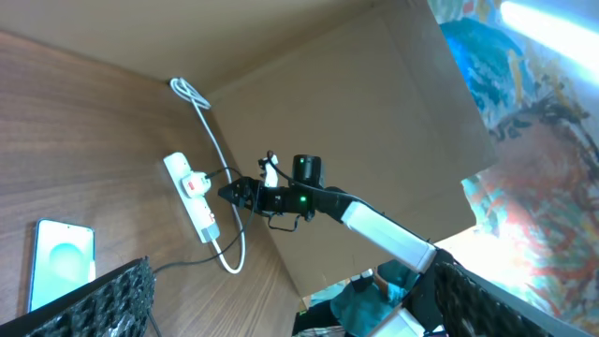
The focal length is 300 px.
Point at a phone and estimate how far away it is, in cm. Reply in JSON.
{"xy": [63, 271], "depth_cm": 34.0}
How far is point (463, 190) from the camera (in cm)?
97.7
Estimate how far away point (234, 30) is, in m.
0.716
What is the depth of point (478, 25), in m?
2.387
